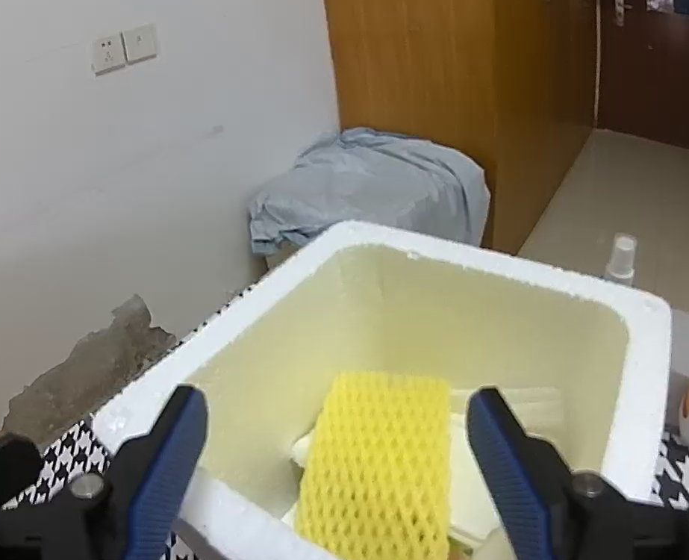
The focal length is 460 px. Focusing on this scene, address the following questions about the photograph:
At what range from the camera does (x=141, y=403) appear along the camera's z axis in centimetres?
15.5

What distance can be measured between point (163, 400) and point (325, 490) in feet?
0.30

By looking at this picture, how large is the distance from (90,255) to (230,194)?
45.7 cm

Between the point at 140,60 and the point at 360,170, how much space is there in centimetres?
72.2

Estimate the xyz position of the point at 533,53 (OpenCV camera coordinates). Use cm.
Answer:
(69.7, -82.8, 142.9)

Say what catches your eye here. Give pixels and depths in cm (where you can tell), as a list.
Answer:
- yellow foam net (381, 476)
- white foam box (646, 402): 12.8 cm

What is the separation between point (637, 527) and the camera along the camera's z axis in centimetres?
6.3

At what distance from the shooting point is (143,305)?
115.8 centimetres

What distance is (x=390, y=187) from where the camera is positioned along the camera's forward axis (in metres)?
1.25

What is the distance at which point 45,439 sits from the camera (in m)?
0.97

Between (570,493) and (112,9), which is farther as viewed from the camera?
(112,9)

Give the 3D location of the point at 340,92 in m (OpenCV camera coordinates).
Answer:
(-0.012, -0.662, 1.527)

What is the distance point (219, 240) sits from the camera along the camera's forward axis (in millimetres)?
1314

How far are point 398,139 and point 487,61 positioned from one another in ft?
1.33

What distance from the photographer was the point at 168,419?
0.10 meters

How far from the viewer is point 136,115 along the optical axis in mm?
980

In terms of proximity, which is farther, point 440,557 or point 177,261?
point 177,261

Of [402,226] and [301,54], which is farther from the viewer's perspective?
[301,54]
